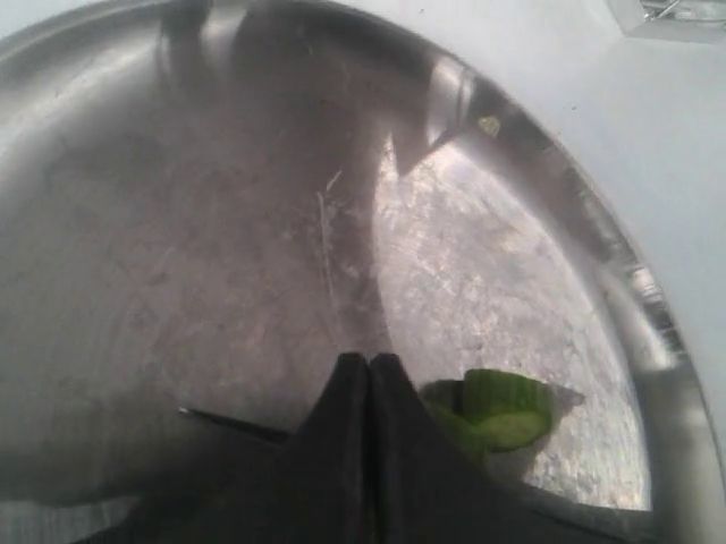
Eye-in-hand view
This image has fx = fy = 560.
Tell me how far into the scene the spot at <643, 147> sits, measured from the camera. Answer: 299 mm.
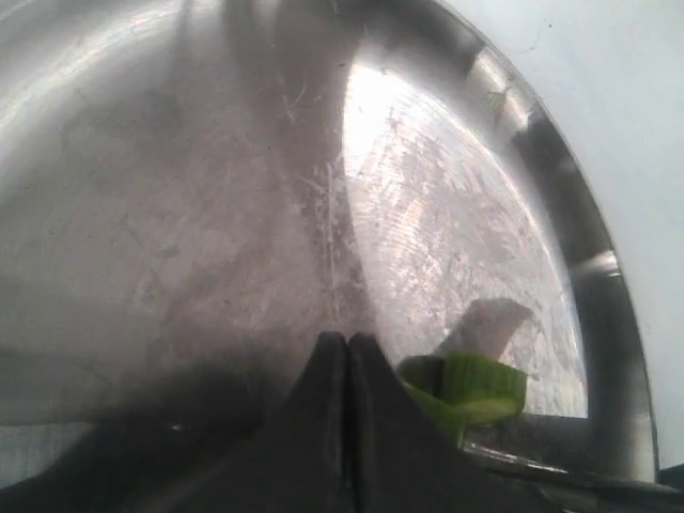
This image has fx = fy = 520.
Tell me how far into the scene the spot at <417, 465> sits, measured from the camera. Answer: 69 mm.
